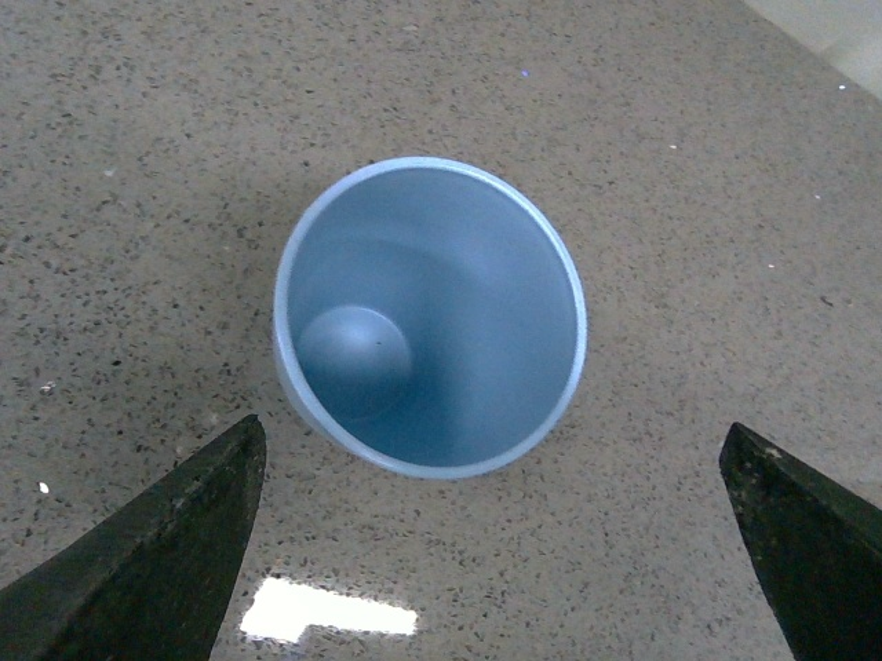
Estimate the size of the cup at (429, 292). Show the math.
Physical span: about 7.4 cm
Endpoints: (429, 157), (429, 477)
Span in pixels = 477 - 157 = 320 px
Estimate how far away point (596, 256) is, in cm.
28.0
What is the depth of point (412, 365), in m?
0.230
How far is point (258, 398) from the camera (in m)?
0.207
